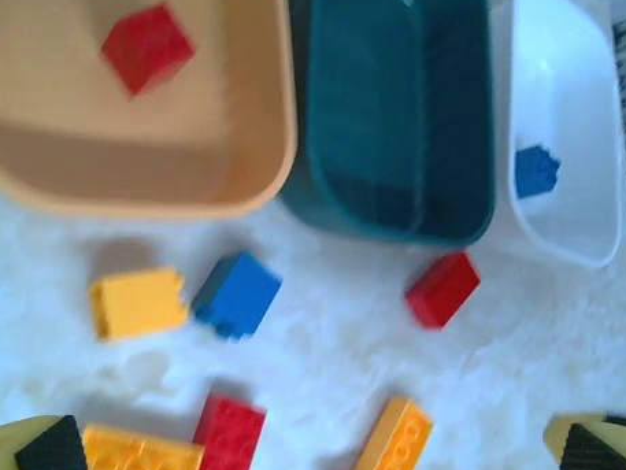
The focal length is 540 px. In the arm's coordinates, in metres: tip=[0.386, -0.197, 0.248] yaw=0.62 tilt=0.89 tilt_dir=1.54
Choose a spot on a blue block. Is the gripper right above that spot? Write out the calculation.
Blue block: pixel (234, 299)
Where the gripper would land: (56, 391)
Gap right in the picture: about 0.081 m
Gap up in the picture: about 0.050 m
Picture right, in the arm's axes = (cos(yaw), sin(yaw)) = (cos(0.62), sin(0.62)) = (0.814, 0.581)
Picture up, in the arm's axes = (-sin(yaw), cos(yaw)) = (-0.581, 0.814)
Move = gap right * picture right + gap up * picture up = 0.081 * (0.814, 0.581) + 0.050 * (-0.581, 0.814) = (0.037, 0.088) m
Goal = tip + move = (0.386, -0.197) + (0.037, 0.088) = (0.423, -0.109) m
Distance to move = sqrt(0.037^2 + 0.088^2) = 0.095 m
Lined up (within 0.02 m)? 0.095 >= 0.02, so no
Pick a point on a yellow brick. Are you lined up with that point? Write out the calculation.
Yellow brick: pixel (399, 437)
Where the gripper would land: (56, 391)
Gap right in the picture: about 0.216 m
Gap up in the picture: about -0.034 m
Picture right, in the arm's axes = (cos(yaw), sin(yaw)) = (cos(0.62), sin(0.62)) = (0.814, 0.581)
Picture up, in the arm's axes = (-sin(yaw), cos(yaw)) = (-0.581, 0.814)
Move = gap right * picture right + gap up * picture up = 0.216 * (0.814, 0.581) + (-0.034) * (-0.581, 0.814) = (0.196, 0.098) m
Goal = tip + move = (0.386, -0.197) + (0.196, 0.098) = (0.582, -0.099) m
Distance to move = sqrt(0.196^2 + 0.098^2) = 0.219 m
Lined up (within 0.02 m)? 0.219 >= 0.02, so no
